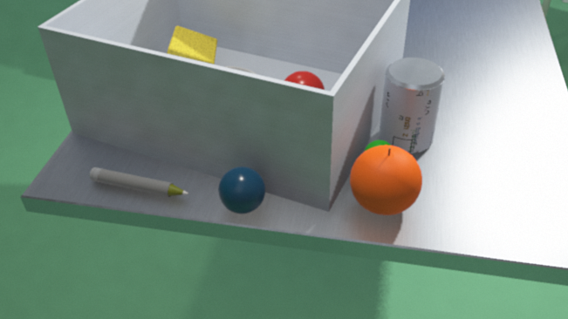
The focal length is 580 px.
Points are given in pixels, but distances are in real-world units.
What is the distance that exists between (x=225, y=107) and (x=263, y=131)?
53 millimetres

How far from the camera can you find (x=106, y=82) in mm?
735

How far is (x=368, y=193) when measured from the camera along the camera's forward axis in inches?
25.90

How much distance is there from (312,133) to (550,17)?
94.41 inches

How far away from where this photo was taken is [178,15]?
99.8cm

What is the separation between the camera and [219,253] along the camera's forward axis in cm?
162.8

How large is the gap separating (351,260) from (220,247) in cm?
37.0

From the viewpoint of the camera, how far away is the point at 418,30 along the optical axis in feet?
3.428

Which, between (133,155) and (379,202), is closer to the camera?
(379,202)

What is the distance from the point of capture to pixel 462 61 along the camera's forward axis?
96.0cm

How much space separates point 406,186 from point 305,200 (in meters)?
0.127

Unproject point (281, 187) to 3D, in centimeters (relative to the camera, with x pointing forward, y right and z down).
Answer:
(71.5, -0.3, 3.5)

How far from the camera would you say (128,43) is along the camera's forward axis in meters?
0.892

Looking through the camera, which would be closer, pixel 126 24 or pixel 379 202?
pixel 379 202

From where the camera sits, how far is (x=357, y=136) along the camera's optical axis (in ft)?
2.421

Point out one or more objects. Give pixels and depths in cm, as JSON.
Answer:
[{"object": "marker", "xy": [135, 182], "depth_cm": 72.9}, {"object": "can", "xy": [411, 104], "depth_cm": 72.7}, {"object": "ball", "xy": [242, 190], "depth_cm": 66.8}]

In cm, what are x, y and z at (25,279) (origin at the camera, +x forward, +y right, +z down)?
(157.1, -70.8, 32.9)
